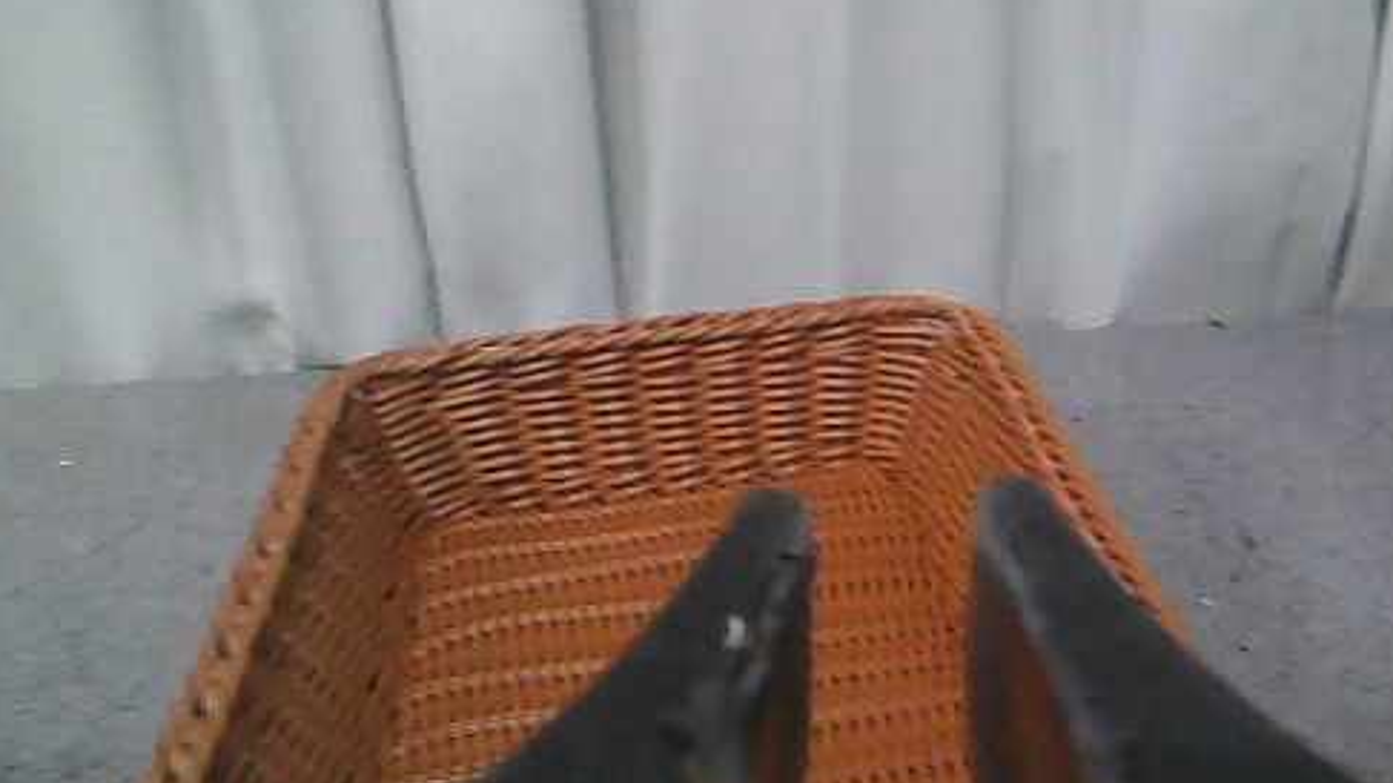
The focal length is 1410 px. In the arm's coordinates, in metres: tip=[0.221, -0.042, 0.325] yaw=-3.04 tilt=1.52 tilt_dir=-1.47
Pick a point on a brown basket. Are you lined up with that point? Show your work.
Brown basket: pixel (517, 483)
Going straight down, the gripper lands: below the picture
Error right in the picture: about -0.124 m
Error up in the picture: about 0.346 m
Picture right, in the arm's axes = (cos(yaw), sin(yaw)) = (cos(-3.04), sin(-3.04)) = (-0.995, -0.101)
Picture up, in the arm's axes = (-sin(yaw), cos(yaw)) = (0.101, -0.995)
Move = error right * picture right + error up * picture up = -0.124 * (-0.995, -0.101) + 0.346 * (0.101, -0.995) = (0.158, -0.332) m
Target = tip + move = (0.221, -0.042) + (0.158, -0.332) = (0.379, -0.374) m
Distance to move = sqrt(0.158^2 + (-0.332)^2) = 0.368 m
Lined up (within 0.02 m)? 0.368 >= 0.02, so no
